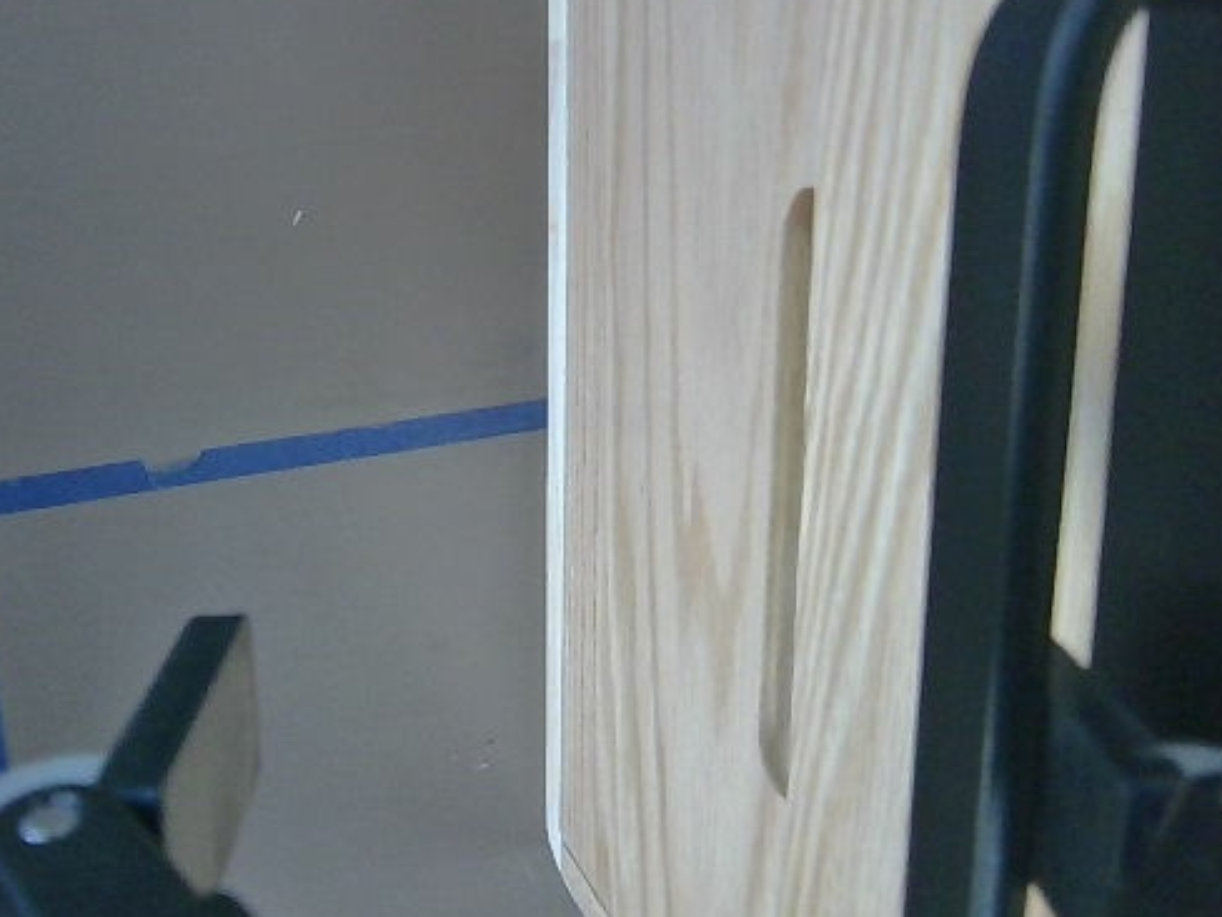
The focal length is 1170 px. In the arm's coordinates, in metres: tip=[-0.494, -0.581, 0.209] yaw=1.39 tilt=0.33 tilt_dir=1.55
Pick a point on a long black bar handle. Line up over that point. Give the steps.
Long black bar handle: at (1017, 517)
Where the gripper would land: (353, 390)
Gap right in the image: about 0.029 m
Gap up in the image: about 0.028 m (as if seen from straight overhead; perspective puts the point's pixel below the landing spot)
Image right, in the arm's axes = (cos(yaw), sin(yaw)) = (cos(1.39), sin(1.39)) = (0.180, 0.984)
Image up, in the arm's axes = (-sin(yaw), cos(yaw)) = (-0.984, 0.180)
Move = gap right * image right + gap up * image up = 0.029 * (0.180, 0.984) + 0.028 * (-0.984, 0.180) = (-0.022, 0.034) m
Target = tip + move = (-0.494, -0.581) + (-0.022, 0.034) = (-0.516, -0.547) m
Length of the move = sqrt((-0.022)^2 + 0.034^2) = 0.040 m
Already lined up (within 0.02 m)? 0.040 >= 0.02, so no
